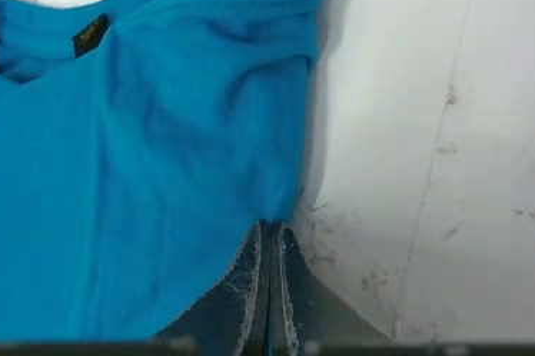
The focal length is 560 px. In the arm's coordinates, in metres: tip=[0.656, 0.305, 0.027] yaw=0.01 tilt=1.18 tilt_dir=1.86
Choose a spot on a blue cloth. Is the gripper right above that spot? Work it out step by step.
Blue cloth: pixel (67, 196)
Where the gripper would land: (284, 242)
Error right in the picture ~ -0.095 m
Error up in the picture ~ 0.023 m
Picture right, in the arm's axes = (cos(yaw), sin(yaw)) = (cos(0.01), sin(0.01)) = (1.000, 0.010)
Picture up, in the arm's axes = (-sin(yaw), cos(yaw)) = (-0.010, 1.000)
Move = error right * picture right + error up * picture up = -0.095 * (1.000, 0.010) + 0.023 * (-0.010, 1.000) = (-0.095, 0.022) m
Goal = tip + move = (0.656, 0.305) + (-0.095, 0.022) = (0.561, 0.327) m
Length of the move = sqrt((-0.095)**2 + 0.022**2) = 0.098 m
Lined up (within 0.02 m)? 0.098 >= 0.02, so no
